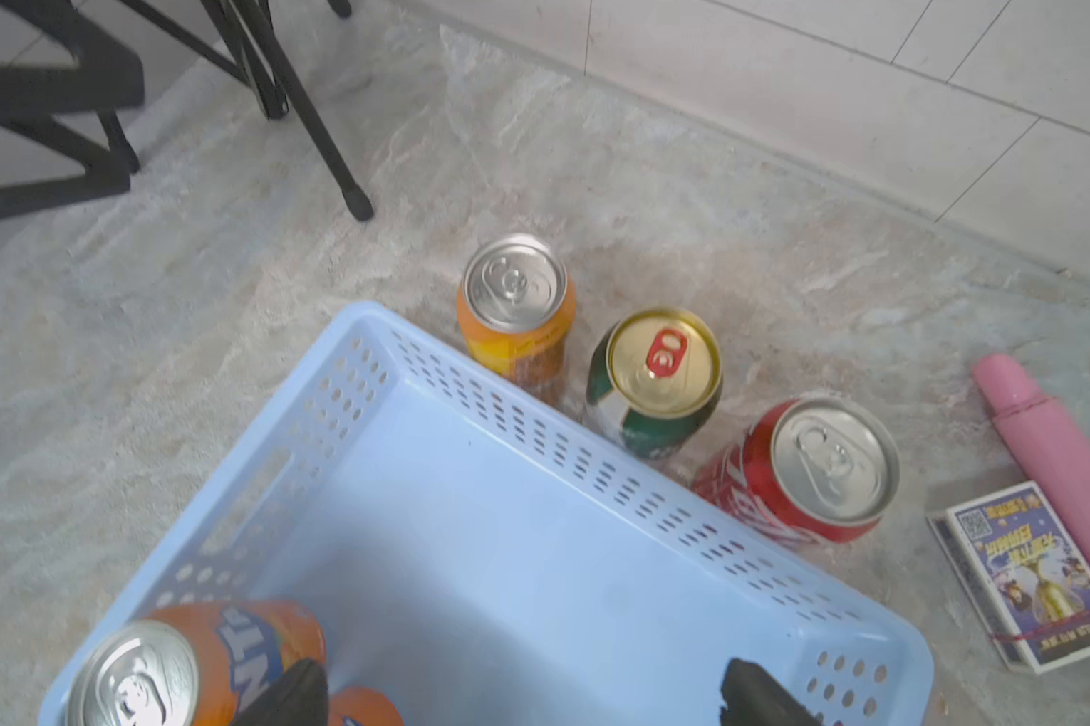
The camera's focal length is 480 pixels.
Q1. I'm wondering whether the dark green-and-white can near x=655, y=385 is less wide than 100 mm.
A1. yes

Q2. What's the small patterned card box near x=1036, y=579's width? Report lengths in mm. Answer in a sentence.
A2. The true width of the small patterned card box near x=1036, y=579 is 65 mm.

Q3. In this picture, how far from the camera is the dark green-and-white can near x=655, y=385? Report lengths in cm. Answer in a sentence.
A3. From the lens, the dark green-and-white can near x=655, y=385 is about 23.0 cm away.

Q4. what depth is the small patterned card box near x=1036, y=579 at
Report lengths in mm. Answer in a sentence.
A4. The range from the camera to the small patterned card box near x=1036, y=579 is 276 mm.

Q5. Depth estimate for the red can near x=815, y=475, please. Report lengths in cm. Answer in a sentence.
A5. The red can near x=815, y=475 is at a depth of 21.2 cm.

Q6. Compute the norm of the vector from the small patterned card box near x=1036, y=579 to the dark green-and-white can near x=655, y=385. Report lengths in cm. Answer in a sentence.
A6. As the crow flies, the small patterned card box near x=1036, y=579 to the dark green-and-white can near x=655, y=385 is 25.8 cm.

